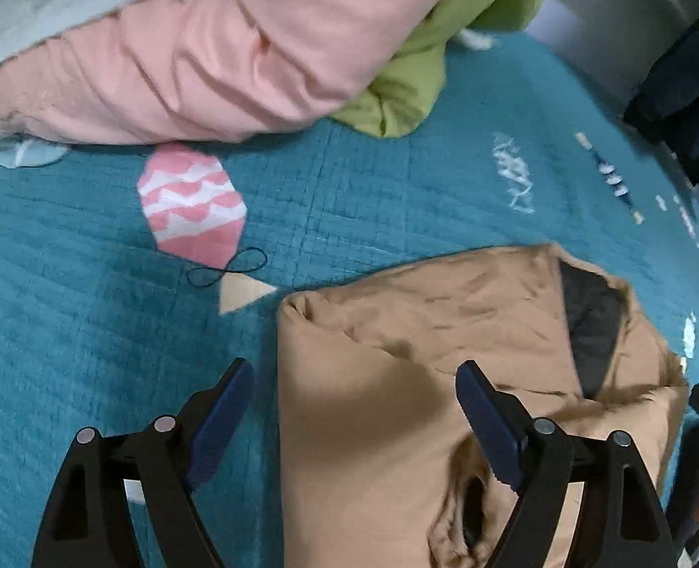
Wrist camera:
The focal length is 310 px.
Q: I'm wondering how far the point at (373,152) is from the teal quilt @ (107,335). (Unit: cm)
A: 20.2 centimetres or so.
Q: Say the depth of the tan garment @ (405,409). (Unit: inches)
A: Approximately 4.9 inches.
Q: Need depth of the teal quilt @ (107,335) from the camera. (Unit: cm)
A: It's roughly 12.4 centimetres from the lens.
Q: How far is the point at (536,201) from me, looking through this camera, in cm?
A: It's about 22.6 centimetres away.
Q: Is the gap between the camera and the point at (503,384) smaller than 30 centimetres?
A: yes
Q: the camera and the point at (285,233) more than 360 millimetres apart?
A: no
